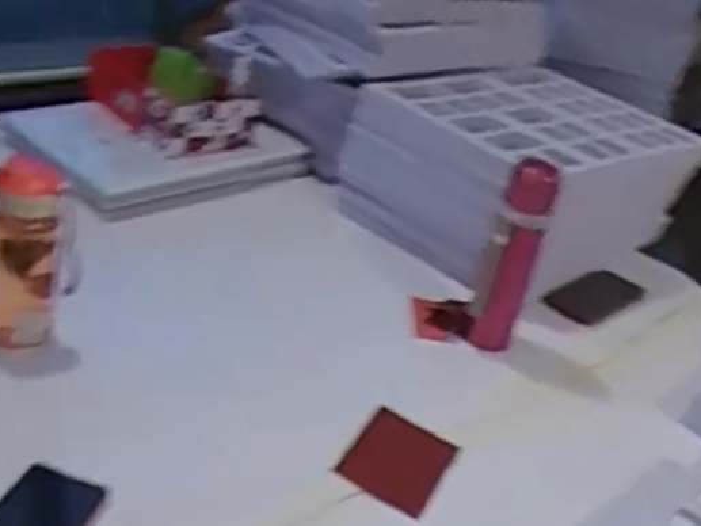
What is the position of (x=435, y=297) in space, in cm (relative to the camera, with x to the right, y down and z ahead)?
(12.0, 4.9, 128.6)

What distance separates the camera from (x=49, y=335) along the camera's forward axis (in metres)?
1.000

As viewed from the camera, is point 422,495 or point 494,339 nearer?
point 422,495

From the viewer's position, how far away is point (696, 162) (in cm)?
146.2

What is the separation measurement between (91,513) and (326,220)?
0.725m

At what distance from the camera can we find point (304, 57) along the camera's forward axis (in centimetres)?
150.5

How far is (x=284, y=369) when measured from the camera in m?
1.251

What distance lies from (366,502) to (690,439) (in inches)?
16.21

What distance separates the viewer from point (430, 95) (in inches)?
58.29

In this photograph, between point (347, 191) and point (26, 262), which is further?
point (347, 191)

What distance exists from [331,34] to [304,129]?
0.533 ft

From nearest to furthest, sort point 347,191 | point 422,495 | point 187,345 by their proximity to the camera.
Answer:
point 422,495
point 187,345
point 347,191

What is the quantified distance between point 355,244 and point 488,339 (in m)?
0.283

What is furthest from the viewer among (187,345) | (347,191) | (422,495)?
(347,191)

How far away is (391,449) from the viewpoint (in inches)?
37.69

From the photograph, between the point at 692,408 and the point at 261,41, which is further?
the point at 261,41

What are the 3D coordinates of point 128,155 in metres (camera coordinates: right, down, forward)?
(-0.349, -0.170, 1.410)

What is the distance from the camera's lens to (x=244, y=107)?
4.715ft

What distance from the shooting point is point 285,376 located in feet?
4.095

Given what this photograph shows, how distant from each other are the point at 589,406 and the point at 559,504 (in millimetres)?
247

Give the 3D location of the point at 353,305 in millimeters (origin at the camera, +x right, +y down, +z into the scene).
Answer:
(4, 59, 1254)

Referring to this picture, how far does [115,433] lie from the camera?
126.7 cm

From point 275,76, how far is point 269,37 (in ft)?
0.620
